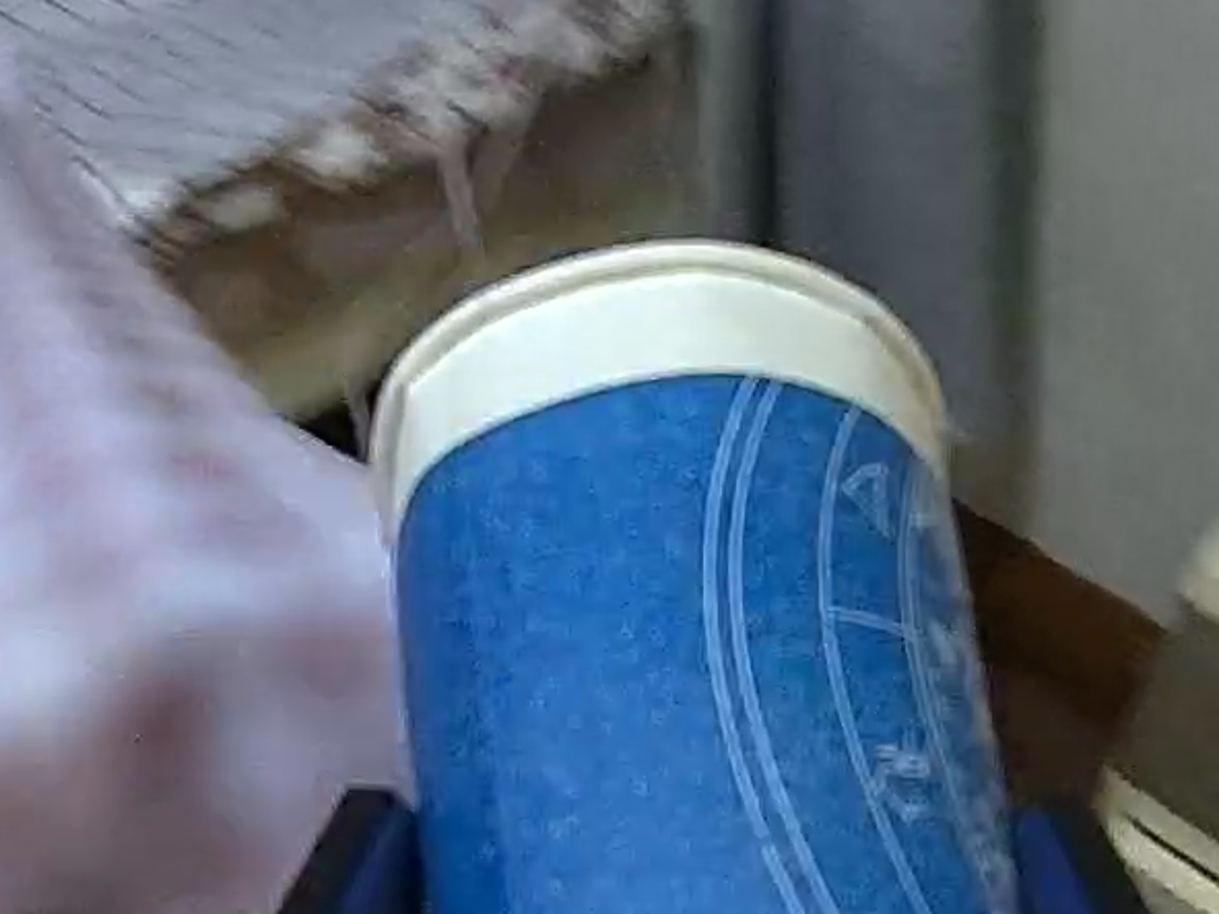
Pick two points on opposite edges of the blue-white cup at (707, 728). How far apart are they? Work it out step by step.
Physical span ≈ 5.2 cm
Endpoints: (416, 767), (982, 692)
Apparent span = √((982 − 416)² + (767 − 692)²) = 571 px
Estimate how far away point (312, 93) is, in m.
1.00
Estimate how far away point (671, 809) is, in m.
0.10
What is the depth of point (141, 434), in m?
0.22
